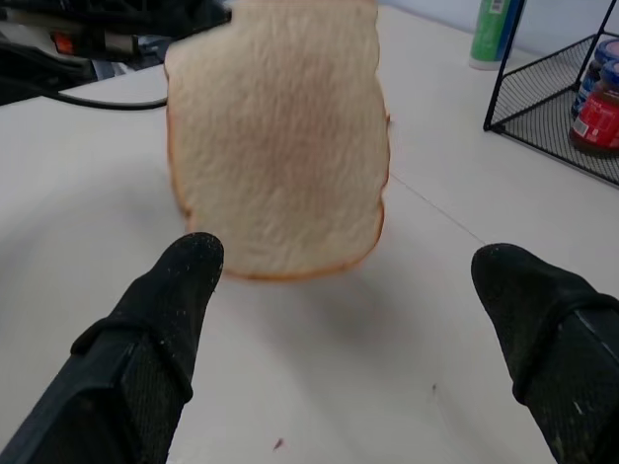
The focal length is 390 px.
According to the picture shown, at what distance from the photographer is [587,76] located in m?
0.419

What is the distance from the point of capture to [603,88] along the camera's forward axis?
38.0cm

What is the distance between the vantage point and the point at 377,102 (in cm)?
17.7

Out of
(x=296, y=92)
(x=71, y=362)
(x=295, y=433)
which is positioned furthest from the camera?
(x=295, y=433)

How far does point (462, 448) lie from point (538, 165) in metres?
0.311

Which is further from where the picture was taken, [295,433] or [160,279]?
[295,433]

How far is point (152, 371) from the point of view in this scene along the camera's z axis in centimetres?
6.4

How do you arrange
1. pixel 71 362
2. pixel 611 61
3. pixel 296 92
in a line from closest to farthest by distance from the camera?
pixel 71 362 → pixel 296 92 → pixel 611 61

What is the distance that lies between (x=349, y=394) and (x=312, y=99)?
176 millimetres

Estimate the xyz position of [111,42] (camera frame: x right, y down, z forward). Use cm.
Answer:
(-9.5, -9.1, 18.5)

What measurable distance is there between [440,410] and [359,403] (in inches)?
1.87

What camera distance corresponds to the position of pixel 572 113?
475 mm

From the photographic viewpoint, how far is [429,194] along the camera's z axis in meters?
0.379

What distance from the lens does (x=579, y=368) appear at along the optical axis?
6.4 cm

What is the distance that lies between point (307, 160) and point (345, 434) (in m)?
0.160

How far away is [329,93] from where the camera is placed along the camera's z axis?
0.562 ft

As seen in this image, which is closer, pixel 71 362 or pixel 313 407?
pixel 71 362

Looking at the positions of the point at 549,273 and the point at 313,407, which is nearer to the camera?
the point at 549,273

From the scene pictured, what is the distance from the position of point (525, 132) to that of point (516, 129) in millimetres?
10

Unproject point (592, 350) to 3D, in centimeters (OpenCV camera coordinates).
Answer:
(4.4, 1.9, 6.1)

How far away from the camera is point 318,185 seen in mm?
181

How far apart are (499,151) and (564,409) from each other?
41.4 centimetres

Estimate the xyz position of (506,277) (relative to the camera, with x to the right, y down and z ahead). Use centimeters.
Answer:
(4.4, 1.0, 8.8)
